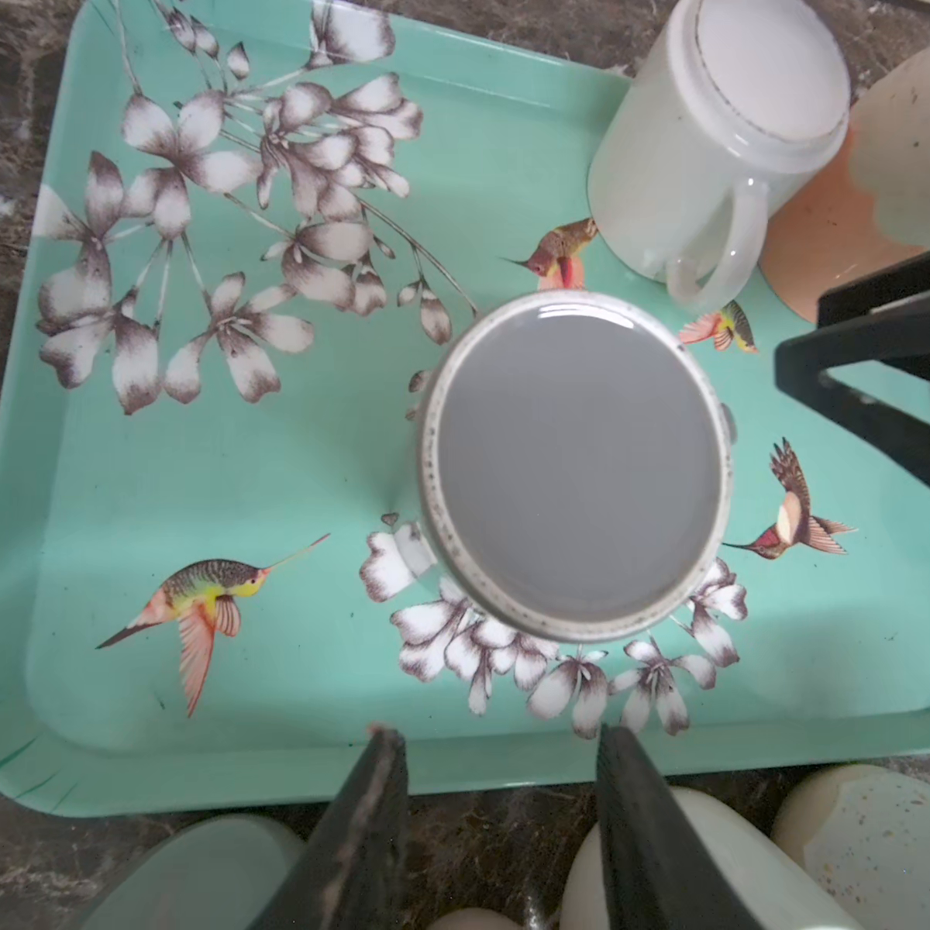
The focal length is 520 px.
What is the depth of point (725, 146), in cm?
19.1
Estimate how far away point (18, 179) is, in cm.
20.7
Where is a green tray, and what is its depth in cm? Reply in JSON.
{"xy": [872, 634], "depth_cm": 26.4}
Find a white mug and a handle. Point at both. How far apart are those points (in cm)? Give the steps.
White mug: pixel (732, 118), depth: about 18.8 cm
Handle: pixel (732, 273), depth: about 20.8 cm
Offset across the image: about 4.6 cm
Depth offset = 20.8 - 18.8 = 2.0 cm
Distance = sqrt(offset across the image^2 + depth offset^2) = sqrt(4.6^2 + 2.0^2) = 5.0 cm
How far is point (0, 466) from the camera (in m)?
0.174
